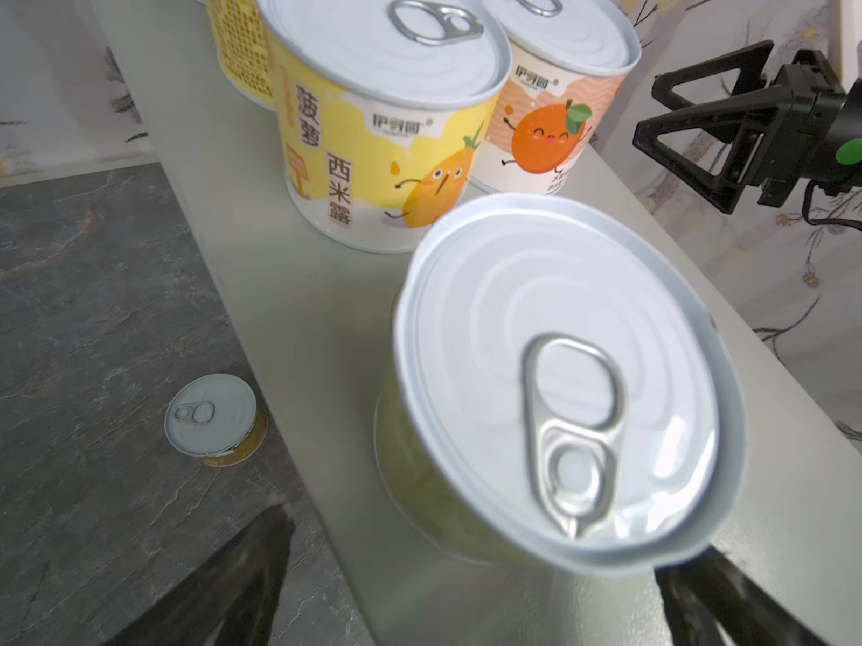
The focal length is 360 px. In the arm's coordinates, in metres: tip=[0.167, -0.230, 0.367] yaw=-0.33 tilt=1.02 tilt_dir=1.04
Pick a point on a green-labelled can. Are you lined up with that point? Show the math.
Green-labelled can: pixel (556, 391)
Spot straight below the gripper: (466, 527)
Offset right in the picture ~ 0.004 m
Offset up in the picture ~ 0.020 m
Picture right, in the arm's axes = (cos(yaw), sin(yaw)) = (cos(-0.33), sin(-0.33)) = (0.946, -0.324)
Picture up, in the arm's axes = (-sin(yaw), cos(yaw)) = (0.324, 0.946)
Move = offset right * picture right + offset up * picture up = 0.004 * (0.946, -0.324) + 0.020 * (0.324, 0.946) = (0.010, 0.018) m
New position = tip + move = (0.167, -0.230) + (0.010, 0.018) = (0.177, -0.212) m
Length of the move = sqrt(0.010**2 + 0.018**2) = 0.021 m
Lined up (within 0.02 m)? 0.021 >= 0.02, so no
